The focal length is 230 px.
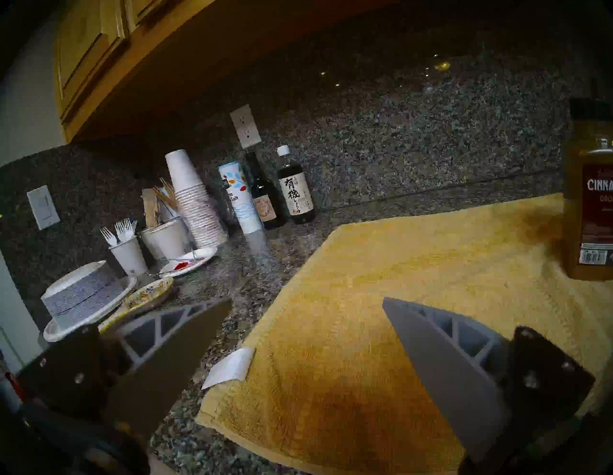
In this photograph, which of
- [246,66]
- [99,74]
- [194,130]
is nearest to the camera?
[99,74]

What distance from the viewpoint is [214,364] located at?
9.14 inches

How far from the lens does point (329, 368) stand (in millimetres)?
187

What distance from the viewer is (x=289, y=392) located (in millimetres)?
175

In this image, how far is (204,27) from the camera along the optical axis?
1.158ft

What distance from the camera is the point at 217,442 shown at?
14.8 cm

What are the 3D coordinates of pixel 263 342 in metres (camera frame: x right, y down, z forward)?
(-0.044, 0.109, 0.239)

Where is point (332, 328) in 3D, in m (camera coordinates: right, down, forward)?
(0.027, 0.091, 0.230)

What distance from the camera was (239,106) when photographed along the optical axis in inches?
24.76

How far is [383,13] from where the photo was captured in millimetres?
431

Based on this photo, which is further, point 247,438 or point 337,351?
point 337,351

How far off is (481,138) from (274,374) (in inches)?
24.72

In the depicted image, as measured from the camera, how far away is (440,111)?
0.487 metres

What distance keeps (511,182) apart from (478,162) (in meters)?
0.090

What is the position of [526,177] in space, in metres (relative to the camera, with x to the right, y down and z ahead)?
(0.513, -0.141, 0.453)

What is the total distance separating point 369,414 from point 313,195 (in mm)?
584

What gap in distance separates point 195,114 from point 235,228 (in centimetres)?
39.1

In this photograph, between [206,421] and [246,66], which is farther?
[246,66]

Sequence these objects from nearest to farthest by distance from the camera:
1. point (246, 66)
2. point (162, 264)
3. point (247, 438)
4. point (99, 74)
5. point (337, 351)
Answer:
point (247, 438), point (337, 351), point (99, 74), point (246, 66), point (162, 264)

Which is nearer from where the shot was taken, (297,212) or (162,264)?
(297,212)

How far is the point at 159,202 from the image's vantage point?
0.765 m

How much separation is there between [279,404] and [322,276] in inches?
7.27

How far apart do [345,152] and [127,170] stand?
73.1cm
